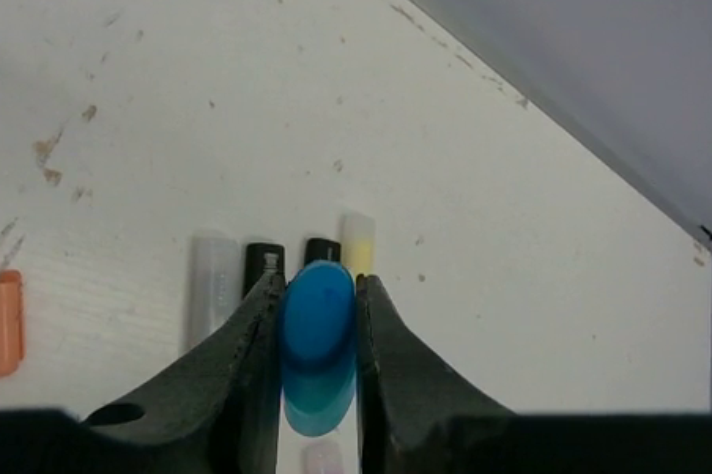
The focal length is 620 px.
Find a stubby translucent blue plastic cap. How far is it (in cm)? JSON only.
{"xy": [317, 306], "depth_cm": 12.7}
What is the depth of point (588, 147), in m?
0.64
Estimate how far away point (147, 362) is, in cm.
31.4
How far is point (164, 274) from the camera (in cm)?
32.7
